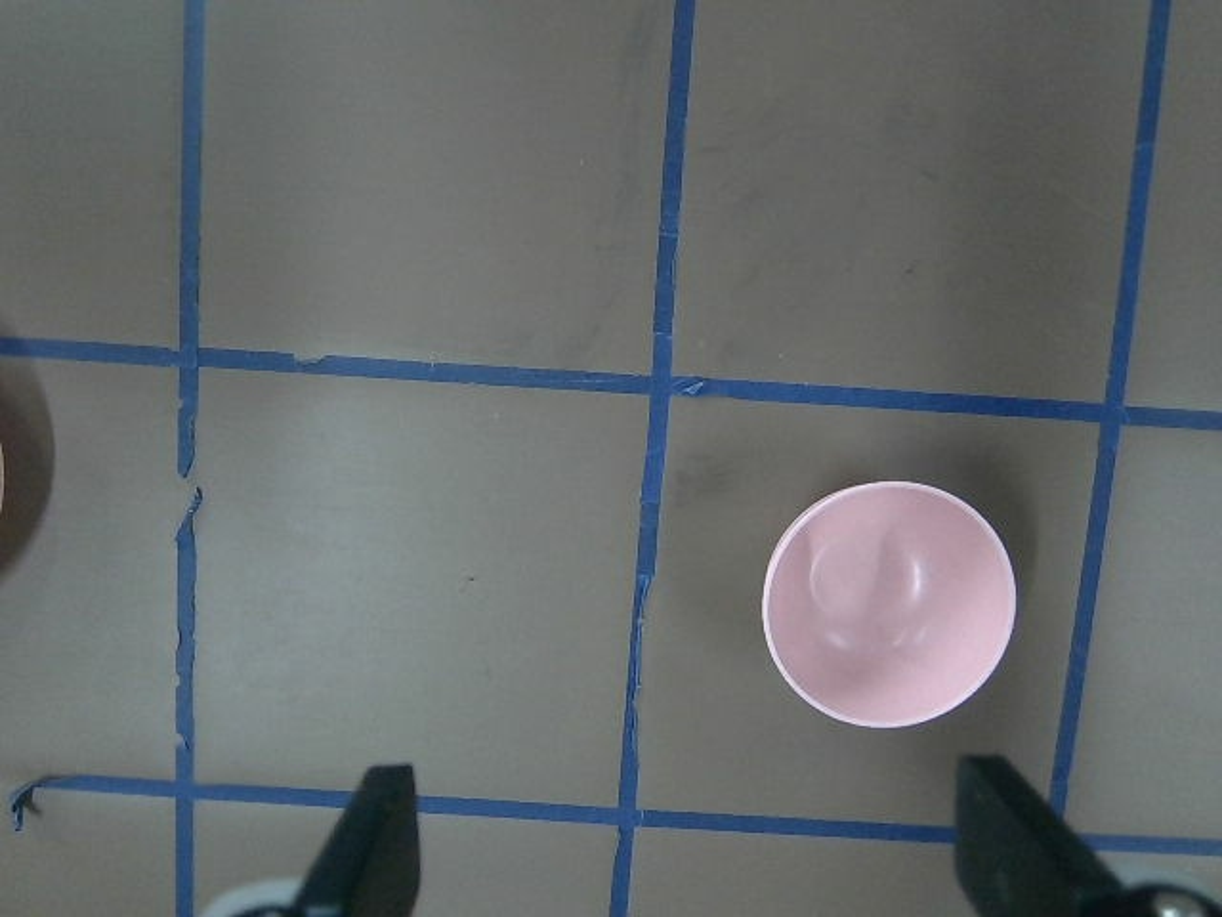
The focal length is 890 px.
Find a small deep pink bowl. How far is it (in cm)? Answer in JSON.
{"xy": [888, 583], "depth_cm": 46.9}
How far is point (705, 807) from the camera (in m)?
0.488
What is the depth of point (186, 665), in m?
0.477
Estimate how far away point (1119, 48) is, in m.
0.437
